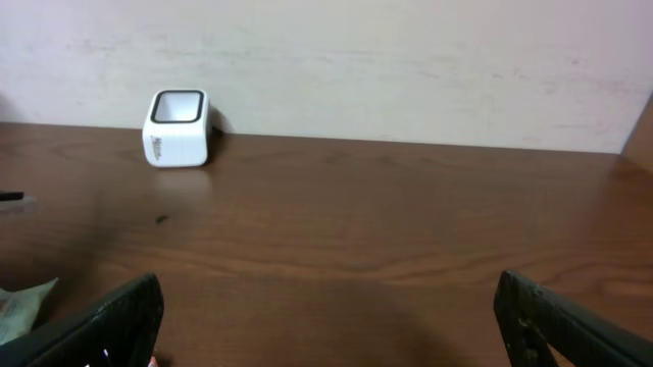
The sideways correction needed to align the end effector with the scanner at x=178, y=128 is 0.205 m to the left.
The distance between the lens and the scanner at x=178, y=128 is 0.459 m.
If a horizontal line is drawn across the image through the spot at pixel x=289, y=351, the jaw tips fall above it.
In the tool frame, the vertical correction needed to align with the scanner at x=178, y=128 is 0.052 m down.
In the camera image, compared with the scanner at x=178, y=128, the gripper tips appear lower.
